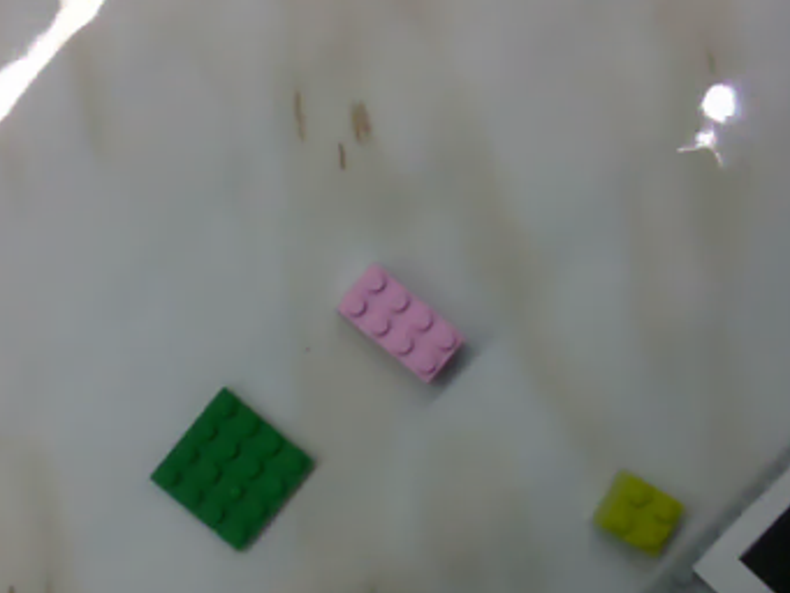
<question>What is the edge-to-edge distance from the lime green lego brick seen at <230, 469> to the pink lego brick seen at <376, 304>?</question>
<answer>~3.5 centimetres</answer>
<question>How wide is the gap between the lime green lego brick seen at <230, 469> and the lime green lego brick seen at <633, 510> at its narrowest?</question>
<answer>~7.6 centimetres</answer>
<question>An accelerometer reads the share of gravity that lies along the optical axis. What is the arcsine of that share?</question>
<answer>~85 degrees</answer>
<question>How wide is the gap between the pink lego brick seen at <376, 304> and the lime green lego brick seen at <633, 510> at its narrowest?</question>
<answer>~5.3 centimetres</answer>
